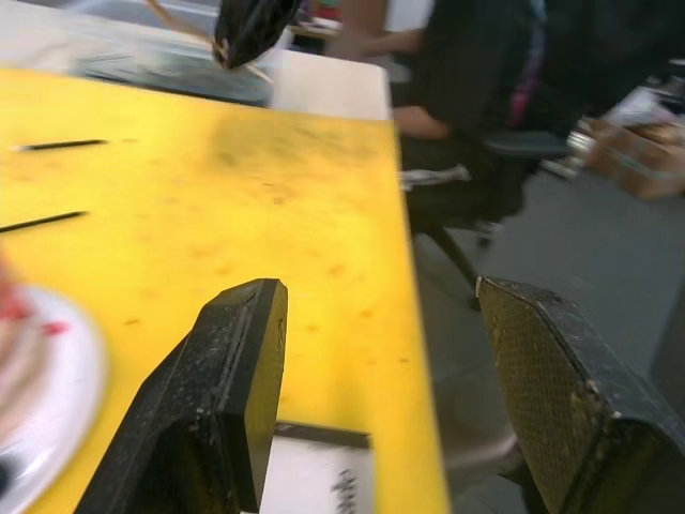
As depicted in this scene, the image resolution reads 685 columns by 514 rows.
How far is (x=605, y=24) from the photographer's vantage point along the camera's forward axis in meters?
0.820

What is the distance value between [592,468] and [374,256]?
196mm

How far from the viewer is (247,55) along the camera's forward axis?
0.752 ft

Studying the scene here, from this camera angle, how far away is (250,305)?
7.3 cm

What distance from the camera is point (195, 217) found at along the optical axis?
247mm

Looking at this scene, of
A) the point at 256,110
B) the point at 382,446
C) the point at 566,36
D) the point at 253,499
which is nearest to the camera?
the point at 253,499

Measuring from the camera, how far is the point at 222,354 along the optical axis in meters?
0.062

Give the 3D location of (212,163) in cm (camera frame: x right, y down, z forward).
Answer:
(-9.1, -6.5, 29.4)

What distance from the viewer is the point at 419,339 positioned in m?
0.218

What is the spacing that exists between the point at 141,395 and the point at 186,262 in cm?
16.8

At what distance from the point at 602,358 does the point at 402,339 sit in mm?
157

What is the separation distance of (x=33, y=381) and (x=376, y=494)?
0.407 ft

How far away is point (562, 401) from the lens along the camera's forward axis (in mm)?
63

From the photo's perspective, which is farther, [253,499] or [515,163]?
[515,163]

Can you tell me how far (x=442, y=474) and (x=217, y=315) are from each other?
0.137m

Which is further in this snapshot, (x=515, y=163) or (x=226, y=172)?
(x=515, y=163)

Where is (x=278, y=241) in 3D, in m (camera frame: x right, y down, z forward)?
(-0.037, -0.009, 0.245)

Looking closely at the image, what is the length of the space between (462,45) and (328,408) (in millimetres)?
879

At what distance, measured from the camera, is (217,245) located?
232 millimetres

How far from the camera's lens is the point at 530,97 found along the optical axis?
865mm

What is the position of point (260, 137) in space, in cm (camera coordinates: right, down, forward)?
(-6.6, -9.5, 33.4)

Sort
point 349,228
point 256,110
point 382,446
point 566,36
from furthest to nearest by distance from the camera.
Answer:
1. point 566,36
2. point 256,110
3. point 349,228
4. point 382,446

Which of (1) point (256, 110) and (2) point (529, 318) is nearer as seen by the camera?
(2) point (529, 318)
